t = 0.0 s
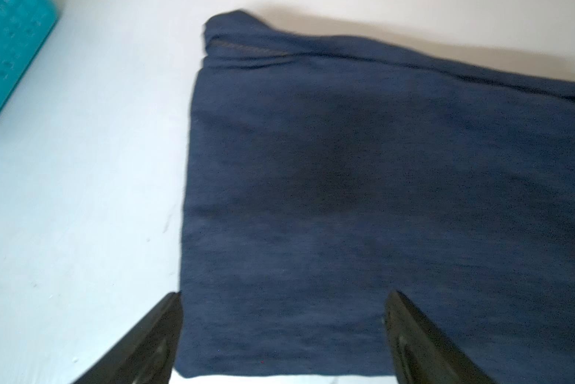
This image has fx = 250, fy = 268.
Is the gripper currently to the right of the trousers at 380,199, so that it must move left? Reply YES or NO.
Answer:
NO
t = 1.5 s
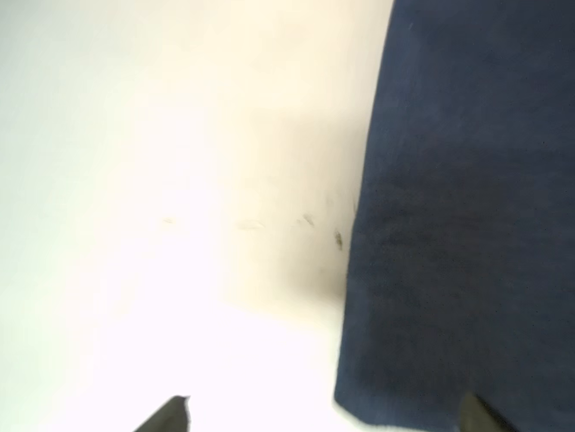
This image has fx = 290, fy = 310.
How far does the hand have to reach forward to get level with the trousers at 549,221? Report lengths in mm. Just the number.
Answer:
59
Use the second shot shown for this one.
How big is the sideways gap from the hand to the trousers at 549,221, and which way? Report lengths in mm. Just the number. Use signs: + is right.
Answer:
104
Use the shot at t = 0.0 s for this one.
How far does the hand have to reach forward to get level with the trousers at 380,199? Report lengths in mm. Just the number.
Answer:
94
